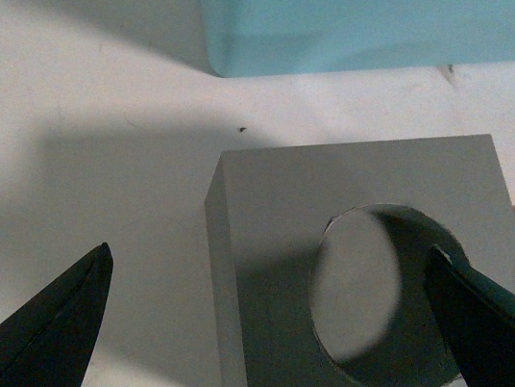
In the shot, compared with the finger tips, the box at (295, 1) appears higher.
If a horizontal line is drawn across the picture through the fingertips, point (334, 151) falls above it.
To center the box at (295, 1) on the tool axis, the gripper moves 1 inch to the right and 2 inches up.
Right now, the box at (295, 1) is 4 inches from the gripper tips.
